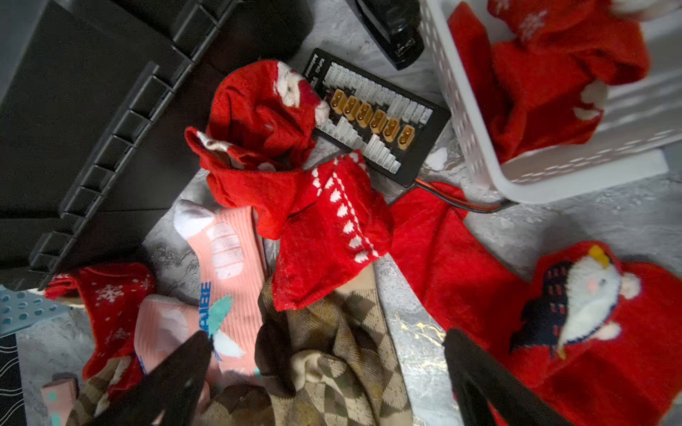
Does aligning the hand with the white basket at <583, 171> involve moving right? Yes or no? Yes.
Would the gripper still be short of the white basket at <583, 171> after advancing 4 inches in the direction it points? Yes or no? No.
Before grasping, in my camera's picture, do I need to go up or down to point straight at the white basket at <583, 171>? Up.
